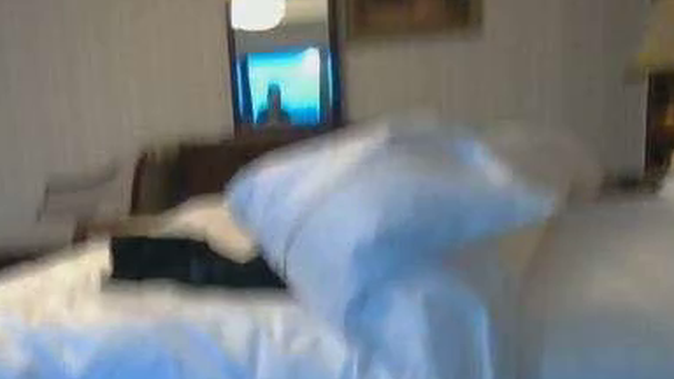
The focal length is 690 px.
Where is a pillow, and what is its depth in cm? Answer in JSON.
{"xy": [353, 207], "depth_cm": 94.0}
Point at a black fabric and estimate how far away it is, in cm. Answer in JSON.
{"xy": [139, 258], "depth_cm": 128.0}
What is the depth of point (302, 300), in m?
1.028
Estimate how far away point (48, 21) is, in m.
4.607
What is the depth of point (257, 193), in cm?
113.5
